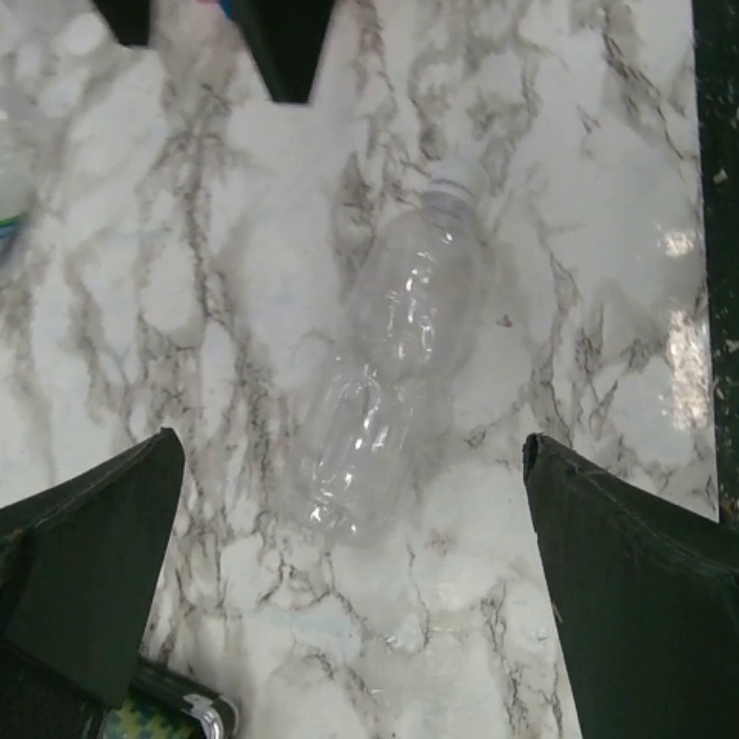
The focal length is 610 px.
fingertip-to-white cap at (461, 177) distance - 0.273 m
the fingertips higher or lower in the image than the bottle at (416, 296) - lower
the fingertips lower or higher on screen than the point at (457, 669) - higher
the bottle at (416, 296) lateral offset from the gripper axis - right by 0.030 m
